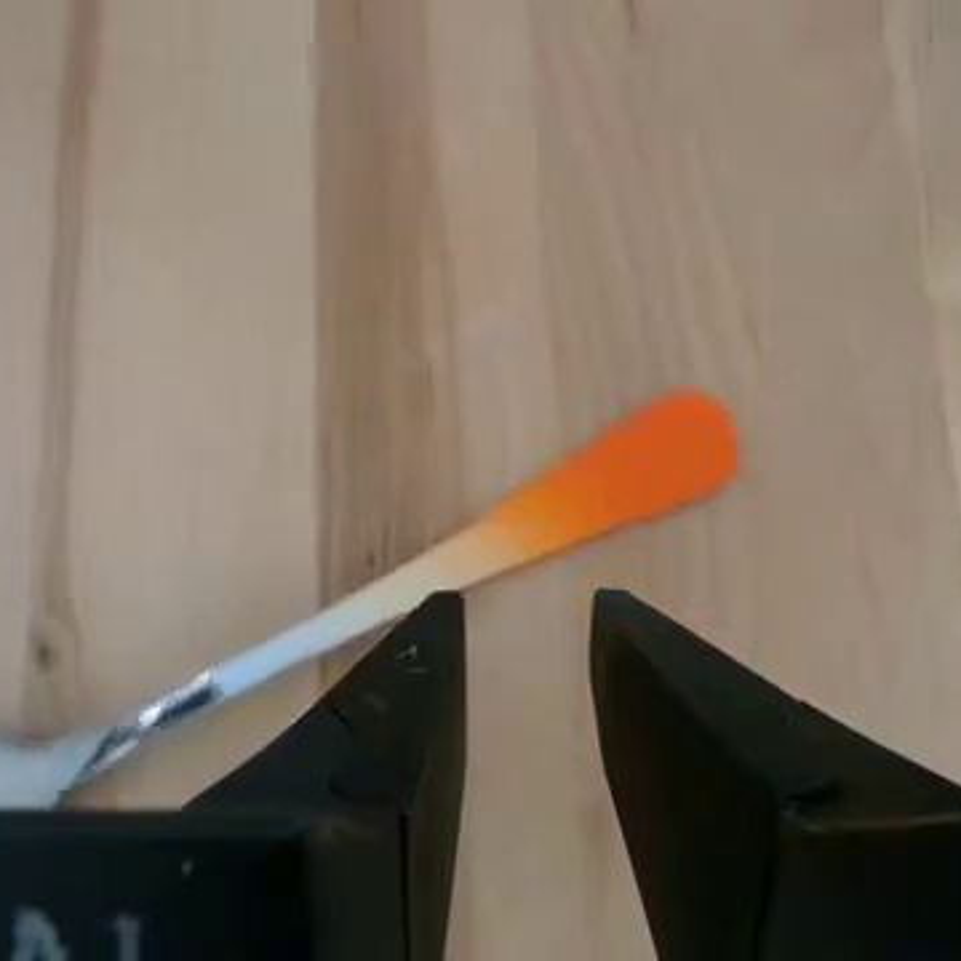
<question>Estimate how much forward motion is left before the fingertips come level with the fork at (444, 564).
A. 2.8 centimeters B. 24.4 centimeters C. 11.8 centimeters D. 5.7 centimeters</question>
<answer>D. 5.7 centimeters</answer>
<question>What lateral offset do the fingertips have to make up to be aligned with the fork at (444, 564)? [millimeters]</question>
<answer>10 millimeters left.</answer>
